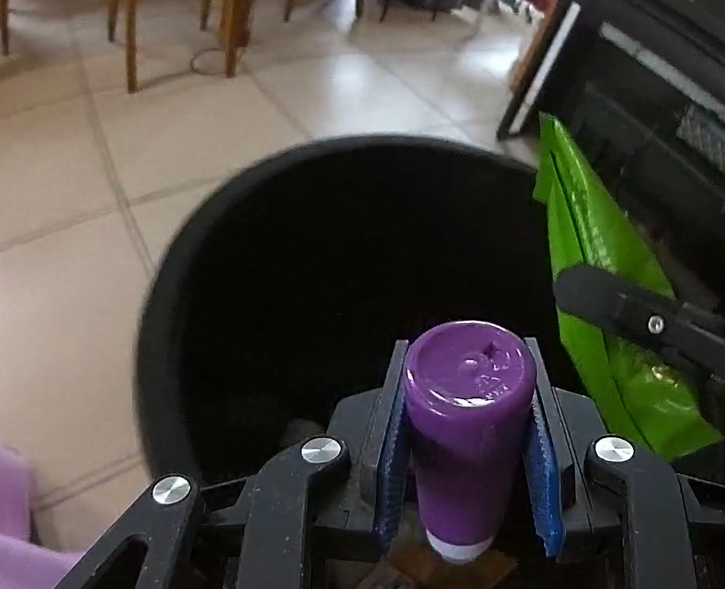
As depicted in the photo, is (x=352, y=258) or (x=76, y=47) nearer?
(x=352, y=258)

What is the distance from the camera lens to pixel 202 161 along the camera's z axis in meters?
1.28

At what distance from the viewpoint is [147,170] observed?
1.22m

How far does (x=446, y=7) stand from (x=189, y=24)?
1547mm

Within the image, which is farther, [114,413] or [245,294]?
[114,413]

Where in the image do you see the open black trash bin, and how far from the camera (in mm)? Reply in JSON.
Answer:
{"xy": [202, 267], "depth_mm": 181}

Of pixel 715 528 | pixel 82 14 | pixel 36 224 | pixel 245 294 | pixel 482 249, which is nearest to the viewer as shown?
pixel 715 528

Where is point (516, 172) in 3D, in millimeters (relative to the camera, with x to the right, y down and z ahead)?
(79, -63, 238)

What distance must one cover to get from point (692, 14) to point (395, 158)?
143.3cm

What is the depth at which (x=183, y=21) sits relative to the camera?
5.910 feet

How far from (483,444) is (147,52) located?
195.9 cm

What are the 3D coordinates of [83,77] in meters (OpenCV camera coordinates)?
(-1.029, -0.712, 1.411)

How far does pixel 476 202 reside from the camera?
248 millimetres

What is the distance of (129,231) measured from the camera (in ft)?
3.54

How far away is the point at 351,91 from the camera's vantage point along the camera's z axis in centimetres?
171.1

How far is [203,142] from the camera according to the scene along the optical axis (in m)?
1.34

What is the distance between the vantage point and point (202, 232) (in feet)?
0.59

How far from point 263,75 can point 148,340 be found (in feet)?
5.63

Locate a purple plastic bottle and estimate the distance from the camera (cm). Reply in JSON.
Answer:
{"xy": [468, 425], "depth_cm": 8.9}
